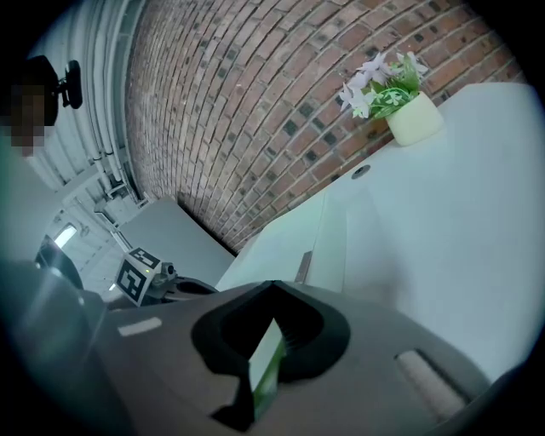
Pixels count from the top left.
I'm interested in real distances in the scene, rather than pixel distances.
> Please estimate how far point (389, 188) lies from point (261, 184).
About 478 mm.
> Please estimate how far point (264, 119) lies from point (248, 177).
About 257 mm.
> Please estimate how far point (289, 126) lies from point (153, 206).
About 1099 mm.
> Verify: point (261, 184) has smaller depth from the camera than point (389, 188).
No.
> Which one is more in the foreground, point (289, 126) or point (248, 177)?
Point (289, 126).
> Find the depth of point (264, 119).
About 383 mm.
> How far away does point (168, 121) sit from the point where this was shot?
About 523 mm.
